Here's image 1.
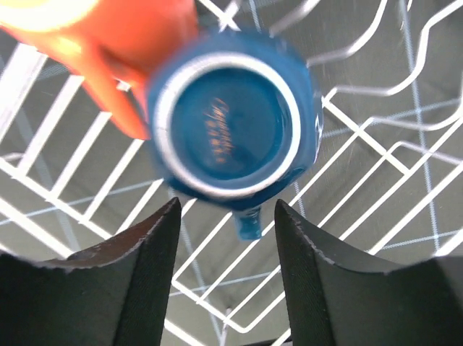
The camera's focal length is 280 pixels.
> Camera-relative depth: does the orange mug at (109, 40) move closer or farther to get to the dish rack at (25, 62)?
Farther.
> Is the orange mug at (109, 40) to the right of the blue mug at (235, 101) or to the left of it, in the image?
Left.
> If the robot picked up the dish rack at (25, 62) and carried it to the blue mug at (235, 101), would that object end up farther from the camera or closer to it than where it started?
Closer.
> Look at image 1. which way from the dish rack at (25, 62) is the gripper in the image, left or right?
Right.
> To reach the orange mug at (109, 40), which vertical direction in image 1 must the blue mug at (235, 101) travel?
Up.
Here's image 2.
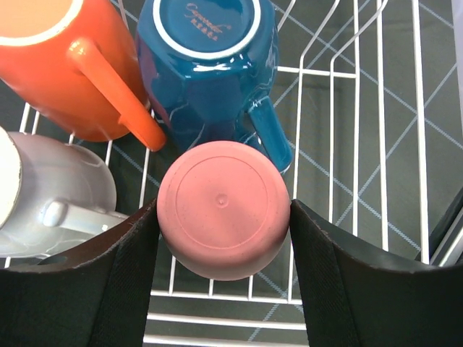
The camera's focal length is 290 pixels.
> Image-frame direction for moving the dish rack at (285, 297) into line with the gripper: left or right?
Left.
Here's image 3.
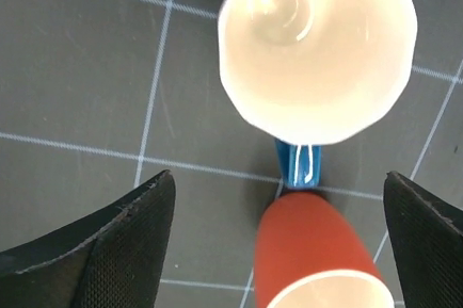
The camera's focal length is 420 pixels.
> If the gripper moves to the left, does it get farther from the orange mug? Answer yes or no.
Yes.
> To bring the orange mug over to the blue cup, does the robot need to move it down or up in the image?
Up.
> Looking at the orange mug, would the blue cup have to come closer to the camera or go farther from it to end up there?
Farther.
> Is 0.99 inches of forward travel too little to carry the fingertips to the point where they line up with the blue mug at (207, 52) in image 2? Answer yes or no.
Yes.
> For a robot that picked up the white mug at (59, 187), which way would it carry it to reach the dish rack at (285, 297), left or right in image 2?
Right.
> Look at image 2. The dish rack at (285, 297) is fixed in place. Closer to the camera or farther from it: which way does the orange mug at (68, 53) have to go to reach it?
Farther.
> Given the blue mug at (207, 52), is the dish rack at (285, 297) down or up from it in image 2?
Down.
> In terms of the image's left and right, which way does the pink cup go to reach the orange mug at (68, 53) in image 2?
Left.
